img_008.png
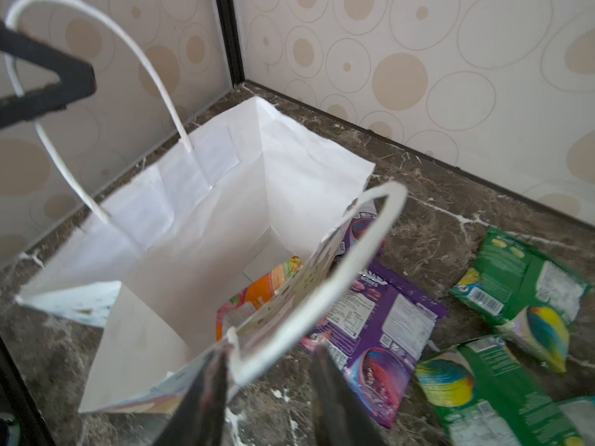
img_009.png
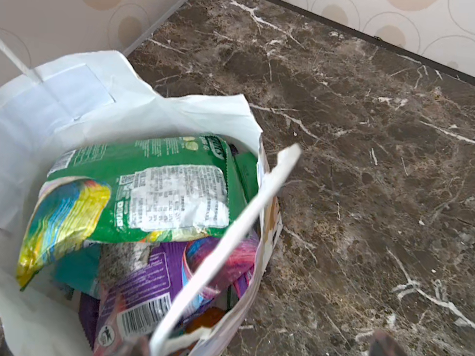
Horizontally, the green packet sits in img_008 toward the right.
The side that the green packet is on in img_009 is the left.
